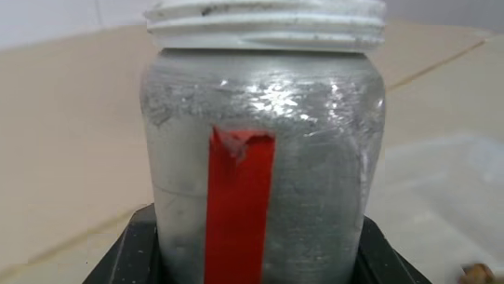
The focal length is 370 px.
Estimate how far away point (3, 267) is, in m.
0.177
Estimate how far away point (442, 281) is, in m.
0.161
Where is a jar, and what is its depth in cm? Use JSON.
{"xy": [262, 208], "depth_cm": 5.7}
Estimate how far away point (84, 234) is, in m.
0.197
